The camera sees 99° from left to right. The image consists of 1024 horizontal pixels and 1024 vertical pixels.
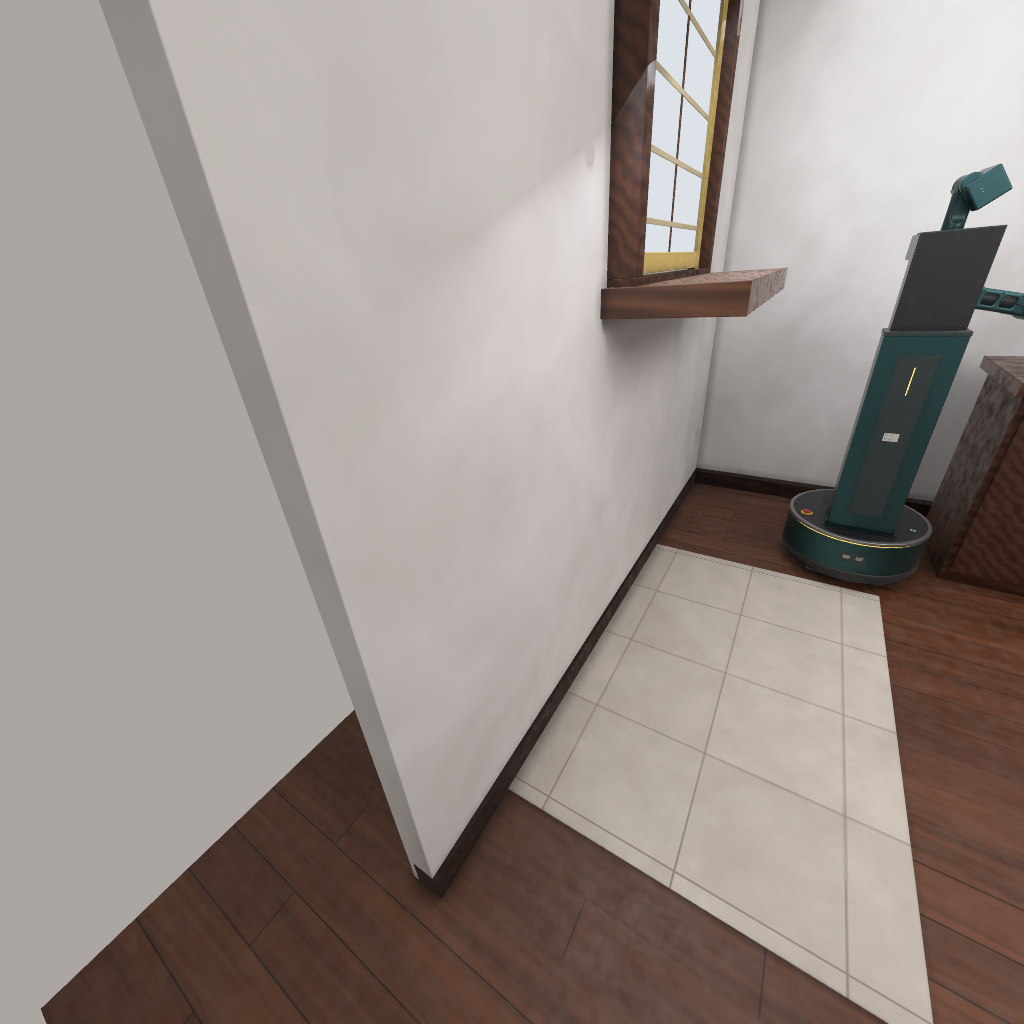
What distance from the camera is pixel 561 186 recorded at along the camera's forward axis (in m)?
0.906

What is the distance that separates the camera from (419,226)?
0.621 metres

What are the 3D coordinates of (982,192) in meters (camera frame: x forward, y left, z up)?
(1.426, -1.530, 1.039)

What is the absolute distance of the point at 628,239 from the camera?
1114mm

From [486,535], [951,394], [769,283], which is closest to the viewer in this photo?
[486,535]

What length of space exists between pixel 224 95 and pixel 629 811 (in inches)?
61.73

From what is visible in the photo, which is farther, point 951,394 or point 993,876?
point 951,394

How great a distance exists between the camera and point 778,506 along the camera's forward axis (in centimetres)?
263.0

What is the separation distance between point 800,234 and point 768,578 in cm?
173.0

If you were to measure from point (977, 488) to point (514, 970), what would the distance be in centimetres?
232.1

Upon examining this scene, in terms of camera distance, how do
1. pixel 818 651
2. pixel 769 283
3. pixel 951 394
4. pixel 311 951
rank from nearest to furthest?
pixel 311 951
pixel 769 283
pixel 818 651
pixel 951 394

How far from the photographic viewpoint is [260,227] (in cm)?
45.1

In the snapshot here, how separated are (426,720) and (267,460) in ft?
1.950

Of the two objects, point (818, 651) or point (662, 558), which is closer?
point (818, 651)

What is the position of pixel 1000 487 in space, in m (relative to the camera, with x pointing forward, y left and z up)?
(1.710, -1.905, 0.096)

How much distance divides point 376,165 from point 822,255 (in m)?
2.529

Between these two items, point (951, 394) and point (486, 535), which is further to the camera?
point (951, 394)

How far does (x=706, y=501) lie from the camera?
274.9 centimetres

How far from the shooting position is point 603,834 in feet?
3.820

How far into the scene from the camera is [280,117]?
44.7cm

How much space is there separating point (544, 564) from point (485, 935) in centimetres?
86.6

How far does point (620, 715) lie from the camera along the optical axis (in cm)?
147.0

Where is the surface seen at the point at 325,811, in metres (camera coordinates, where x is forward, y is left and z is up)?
(1.272, 0.541, -0.869)
